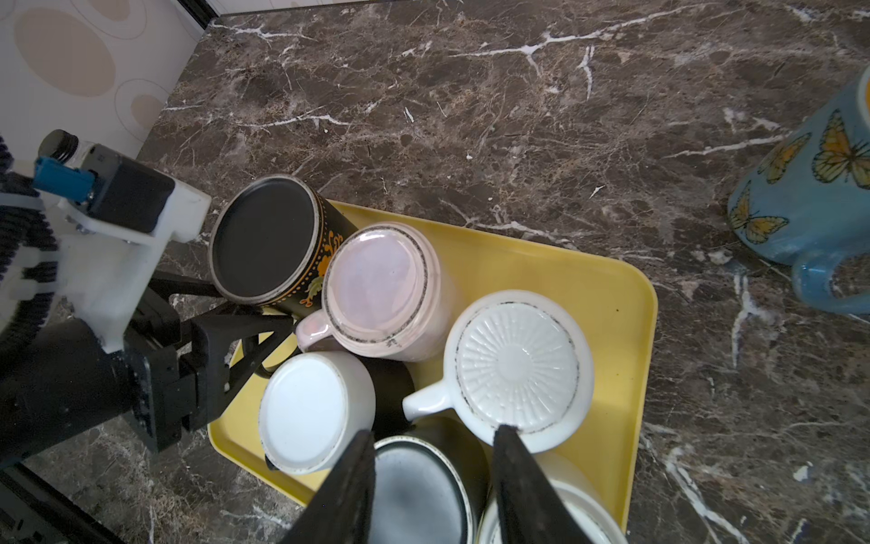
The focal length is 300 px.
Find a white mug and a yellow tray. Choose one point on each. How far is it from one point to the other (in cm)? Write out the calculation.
White mug: at (518, 356), depth ≈ 18.7 cm
Yellow tray: at (599, 288), depth ≈ 26.6 cm
Difference across the image ≈ 9.9 cm
Depth difference = 26.6 - 18.7 = 7.9 cm
Distance = √(difference across the image² + depth difference²) = √(9.9² + 7.9²) = 12.7 cm
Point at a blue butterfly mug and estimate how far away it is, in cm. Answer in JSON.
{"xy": [775, 206], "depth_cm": 21.2}
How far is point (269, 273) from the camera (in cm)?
22.5
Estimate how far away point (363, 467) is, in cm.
8.0
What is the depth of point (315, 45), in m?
0.473
